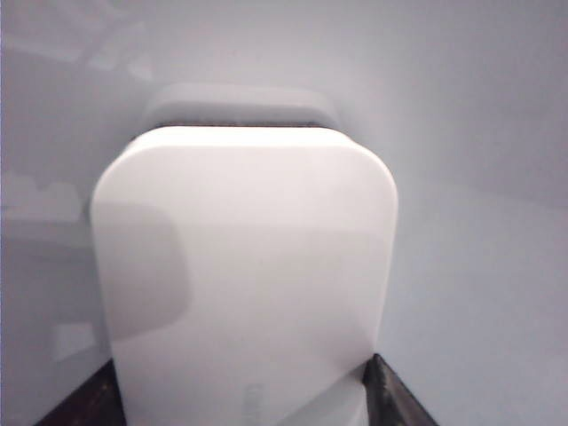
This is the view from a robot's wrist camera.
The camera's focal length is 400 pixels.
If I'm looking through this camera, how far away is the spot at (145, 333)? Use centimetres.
8.8 cm.
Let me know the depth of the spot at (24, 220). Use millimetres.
95 mm.
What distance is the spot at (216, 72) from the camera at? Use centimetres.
8.8 cm.
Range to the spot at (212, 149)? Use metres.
0.076 m.
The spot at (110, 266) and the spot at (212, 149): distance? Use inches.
1.2 in.
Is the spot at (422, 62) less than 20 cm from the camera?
Yep.
